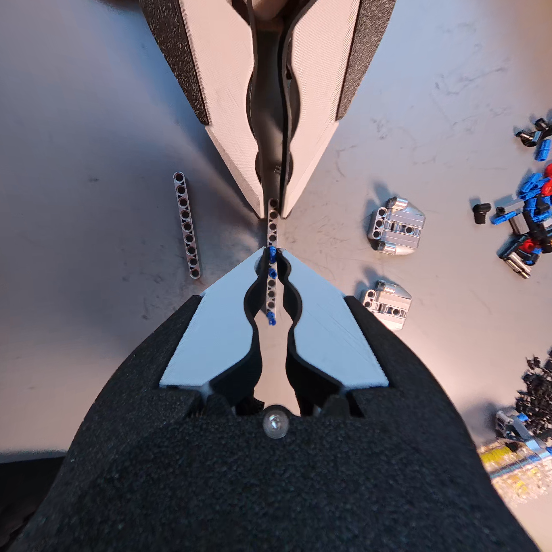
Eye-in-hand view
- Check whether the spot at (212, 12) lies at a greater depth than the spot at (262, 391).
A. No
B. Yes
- A
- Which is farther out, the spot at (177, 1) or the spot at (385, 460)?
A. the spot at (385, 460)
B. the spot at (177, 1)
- B
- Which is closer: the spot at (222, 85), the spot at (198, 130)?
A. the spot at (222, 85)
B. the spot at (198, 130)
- A
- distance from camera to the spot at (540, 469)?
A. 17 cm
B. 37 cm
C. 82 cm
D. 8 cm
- A
